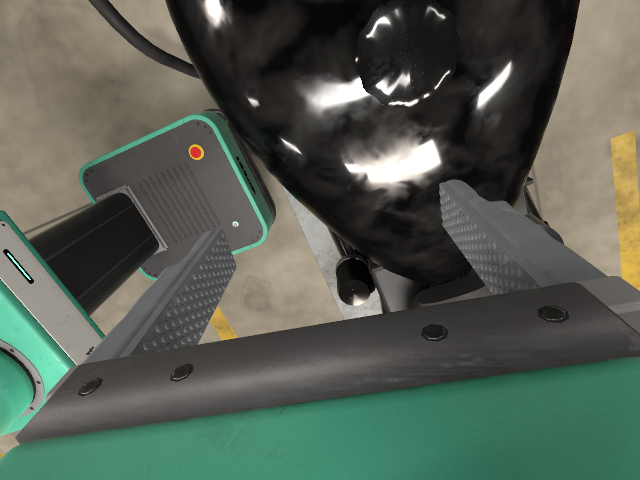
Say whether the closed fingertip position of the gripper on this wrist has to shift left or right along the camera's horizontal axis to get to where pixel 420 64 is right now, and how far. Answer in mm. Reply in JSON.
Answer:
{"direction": "right", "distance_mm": 64}

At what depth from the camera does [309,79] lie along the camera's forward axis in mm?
284

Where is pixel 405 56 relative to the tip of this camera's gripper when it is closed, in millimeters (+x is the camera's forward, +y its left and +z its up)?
(61, -53, 120)

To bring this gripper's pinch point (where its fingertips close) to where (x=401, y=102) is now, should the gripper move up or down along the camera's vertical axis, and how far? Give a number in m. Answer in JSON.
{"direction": "up", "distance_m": 0.094}

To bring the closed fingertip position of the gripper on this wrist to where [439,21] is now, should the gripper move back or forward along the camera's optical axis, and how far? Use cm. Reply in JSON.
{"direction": "forward", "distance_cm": 5.2}

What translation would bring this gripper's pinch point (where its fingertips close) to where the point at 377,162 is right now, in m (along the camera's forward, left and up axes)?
(0.141, -0.046, 0.064)

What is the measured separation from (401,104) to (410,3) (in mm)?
62

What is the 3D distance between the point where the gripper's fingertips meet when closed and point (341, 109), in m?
0.15

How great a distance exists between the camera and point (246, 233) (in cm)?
122.4

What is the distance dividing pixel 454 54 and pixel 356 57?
0.221 ft

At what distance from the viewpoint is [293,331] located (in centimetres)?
7.6

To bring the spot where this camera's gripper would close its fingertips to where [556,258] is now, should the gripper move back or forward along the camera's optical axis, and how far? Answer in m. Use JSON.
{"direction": "back", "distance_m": 0.090}

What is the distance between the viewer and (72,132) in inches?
53.57

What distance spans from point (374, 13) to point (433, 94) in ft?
0.22

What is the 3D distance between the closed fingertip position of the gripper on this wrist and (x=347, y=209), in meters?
0.19

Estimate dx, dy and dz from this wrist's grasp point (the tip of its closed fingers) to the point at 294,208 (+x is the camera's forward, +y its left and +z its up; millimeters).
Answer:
(1061, 95, 103)

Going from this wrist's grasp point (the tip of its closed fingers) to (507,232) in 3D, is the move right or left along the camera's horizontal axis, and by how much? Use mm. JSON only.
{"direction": "right", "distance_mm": 53}

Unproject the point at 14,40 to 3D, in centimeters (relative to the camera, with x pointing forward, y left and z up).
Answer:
(123.7, 105.3, 68.7)

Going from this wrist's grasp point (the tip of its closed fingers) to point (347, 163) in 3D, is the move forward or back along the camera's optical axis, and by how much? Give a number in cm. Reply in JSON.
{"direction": "forward", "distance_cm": 14.3}

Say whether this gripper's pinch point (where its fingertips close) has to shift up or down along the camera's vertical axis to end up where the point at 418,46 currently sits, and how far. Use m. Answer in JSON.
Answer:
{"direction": "up", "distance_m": 0.125}
